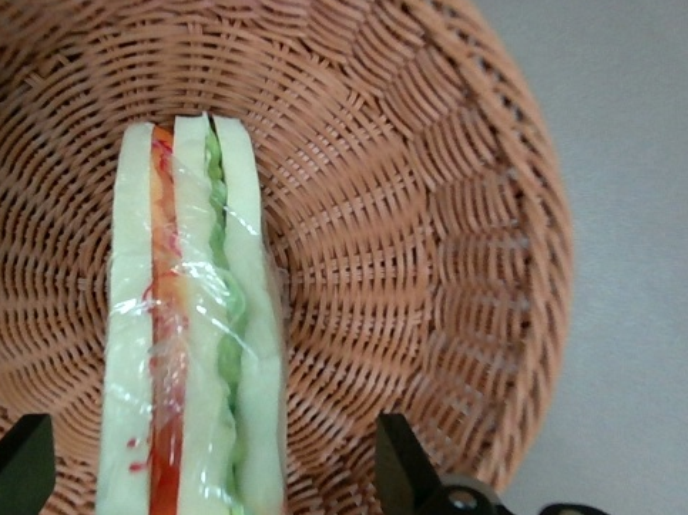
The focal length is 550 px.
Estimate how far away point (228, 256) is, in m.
0.173
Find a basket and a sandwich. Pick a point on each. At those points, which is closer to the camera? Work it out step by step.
Basket: pixel (32, 23), depth ≈ 21.1 cm
Sandwich: pixel (190, 467), depth ≈ 13.2 cm
Depths: 13.2 < 21.1
Answer: sandwich
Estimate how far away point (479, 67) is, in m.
0.177
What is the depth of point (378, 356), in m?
0.237
